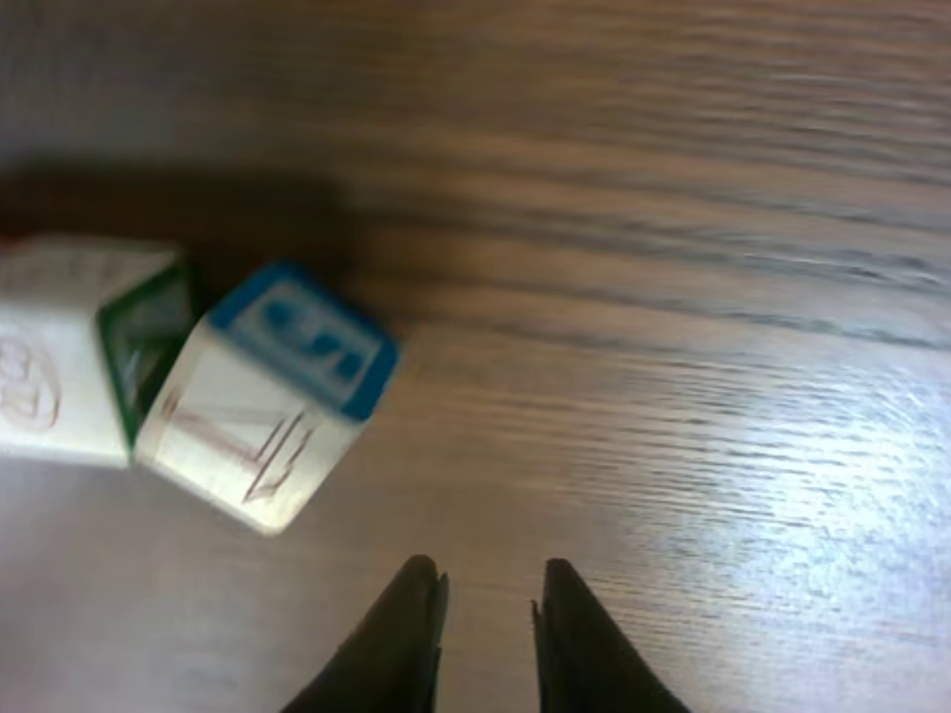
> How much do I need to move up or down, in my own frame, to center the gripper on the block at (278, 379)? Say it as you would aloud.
one inch up
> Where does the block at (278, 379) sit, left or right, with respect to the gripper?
left
